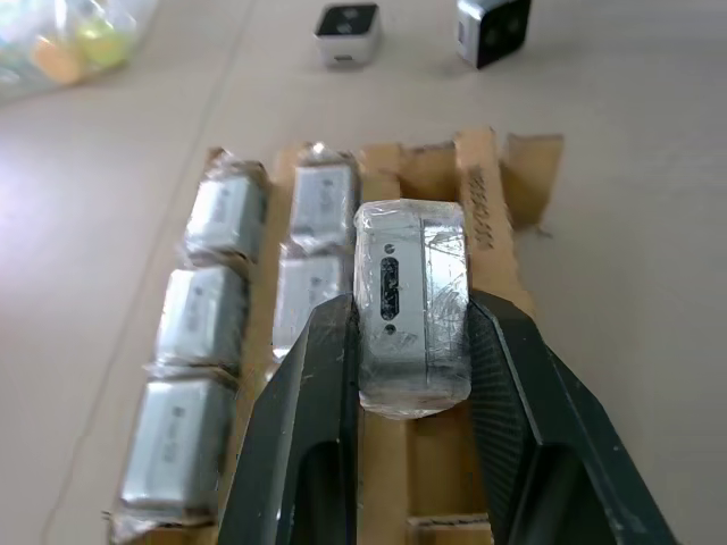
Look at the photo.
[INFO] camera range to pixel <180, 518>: 13 centimeters
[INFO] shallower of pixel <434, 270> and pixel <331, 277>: Pixel <434, 270>
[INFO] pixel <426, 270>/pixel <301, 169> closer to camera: Pixel <426, 270>
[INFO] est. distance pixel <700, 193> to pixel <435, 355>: 20 centimeters
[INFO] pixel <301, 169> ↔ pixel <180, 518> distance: 14 centimeters
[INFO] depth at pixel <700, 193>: 21 centimeters
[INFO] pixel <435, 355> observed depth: 9 centimeters
